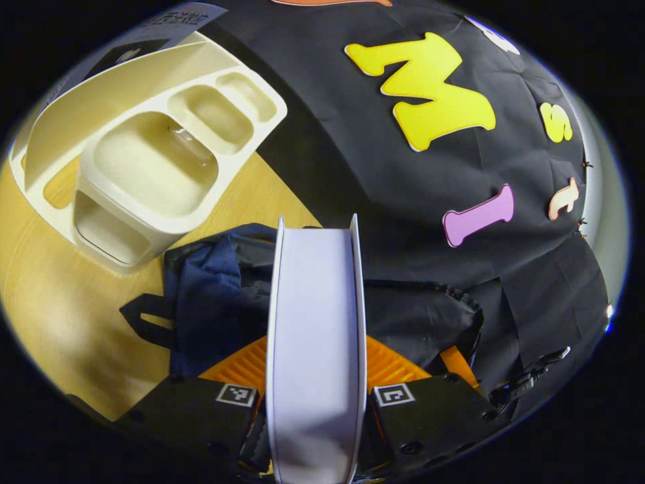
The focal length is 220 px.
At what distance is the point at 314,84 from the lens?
327mm

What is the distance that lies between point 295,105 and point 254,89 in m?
0.223

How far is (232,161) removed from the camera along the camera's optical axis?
0.152m

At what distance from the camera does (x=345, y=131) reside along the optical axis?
1.355 feet

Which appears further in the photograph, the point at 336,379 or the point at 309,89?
the point at 309,89

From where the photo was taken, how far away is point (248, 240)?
10.85 inches

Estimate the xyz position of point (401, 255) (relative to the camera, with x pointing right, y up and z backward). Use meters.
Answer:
(0.272, -0.053, -0.703)

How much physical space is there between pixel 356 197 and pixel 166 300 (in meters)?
0.495

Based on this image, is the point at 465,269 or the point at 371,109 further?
the point at 465,269

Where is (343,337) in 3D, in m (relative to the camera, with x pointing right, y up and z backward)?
(0.010, -0.047, -0.085)

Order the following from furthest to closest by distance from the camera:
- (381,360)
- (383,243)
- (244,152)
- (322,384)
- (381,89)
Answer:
(383,243) → (381,89) → (244,152) → (381,360) → (322,384)

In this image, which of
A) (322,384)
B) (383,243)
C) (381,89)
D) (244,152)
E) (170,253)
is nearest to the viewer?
(322,384)

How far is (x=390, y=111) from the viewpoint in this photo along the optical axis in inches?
14.72

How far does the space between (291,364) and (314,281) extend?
1.79 inches

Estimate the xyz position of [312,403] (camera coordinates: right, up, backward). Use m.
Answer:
(-0.004, -0.077, -0.065)

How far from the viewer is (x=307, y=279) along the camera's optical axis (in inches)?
3.97

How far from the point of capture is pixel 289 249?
11.1 cm

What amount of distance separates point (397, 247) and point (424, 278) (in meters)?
0.184

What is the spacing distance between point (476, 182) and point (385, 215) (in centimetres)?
30.3

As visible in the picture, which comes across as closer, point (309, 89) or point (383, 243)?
point (309, 89)

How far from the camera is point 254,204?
40.9 cm

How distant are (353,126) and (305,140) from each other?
0.368 ft

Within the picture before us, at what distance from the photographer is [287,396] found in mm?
67
